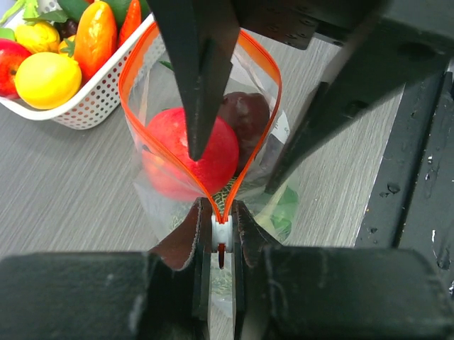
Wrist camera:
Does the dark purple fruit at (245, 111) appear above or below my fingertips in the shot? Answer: In the shot, the dark purple fruit at (245, 111) is above the fingertips.
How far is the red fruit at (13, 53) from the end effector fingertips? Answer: That's about 39.4 cm.
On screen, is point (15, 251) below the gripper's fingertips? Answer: Yes.
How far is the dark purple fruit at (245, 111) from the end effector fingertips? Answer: That's about 13.3 cm.
